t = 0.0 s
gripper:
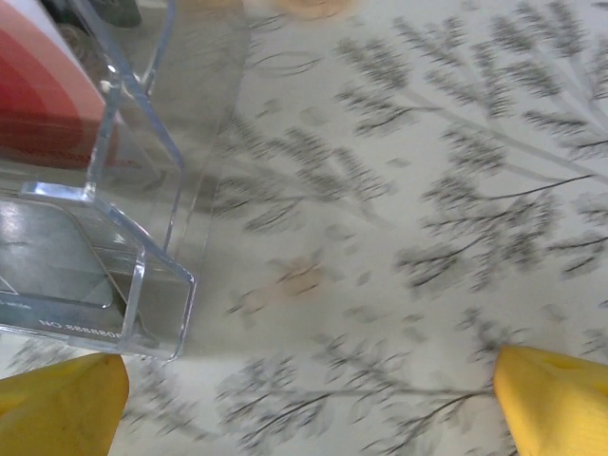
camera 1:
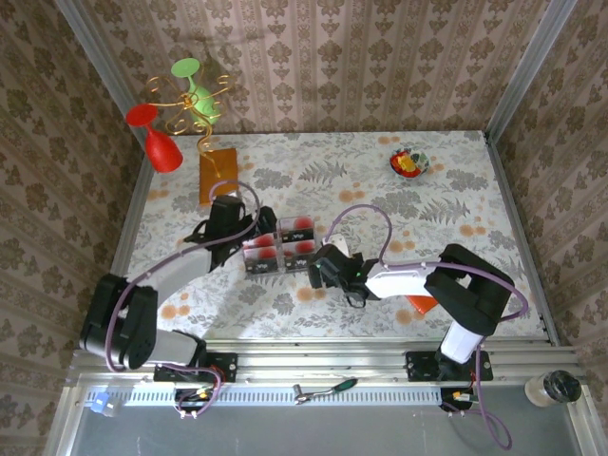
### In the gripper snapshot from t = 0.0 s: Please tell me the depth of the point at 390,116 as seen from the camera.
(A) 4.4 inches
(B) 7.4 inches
A

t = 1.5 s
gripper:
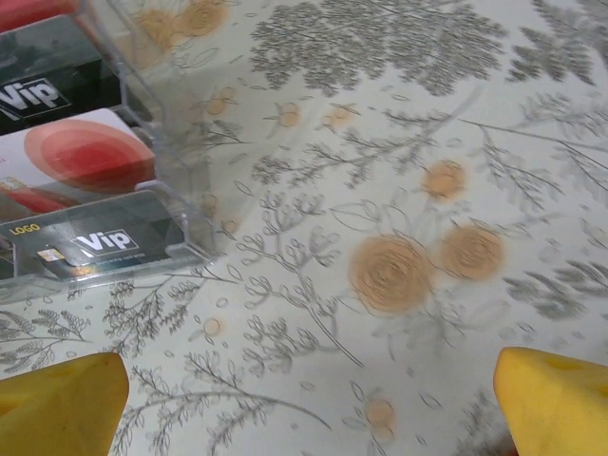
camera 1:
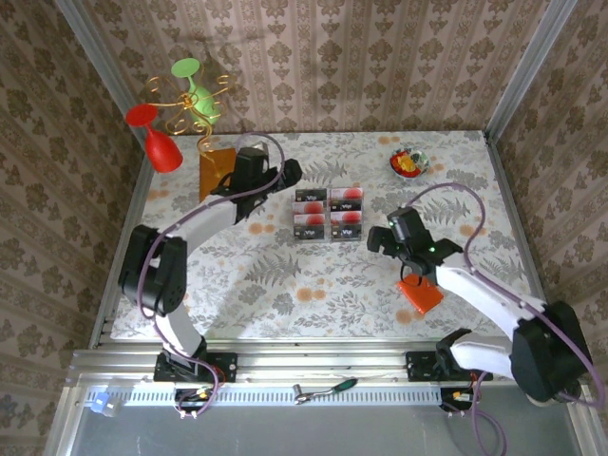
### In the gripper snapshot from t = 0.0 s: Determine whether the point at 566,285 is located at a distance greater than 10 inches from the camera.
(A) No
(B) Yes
A

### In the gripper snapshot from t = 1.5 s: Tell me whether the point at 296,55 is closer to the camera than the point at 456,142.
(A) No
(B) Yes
A

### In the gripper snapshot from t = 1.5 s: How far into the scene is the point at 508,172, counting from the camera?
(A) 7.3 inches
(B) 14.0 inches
A

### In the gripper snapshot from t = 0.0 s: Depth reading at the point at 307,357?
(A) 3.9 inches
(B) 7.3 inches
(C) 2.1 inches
A

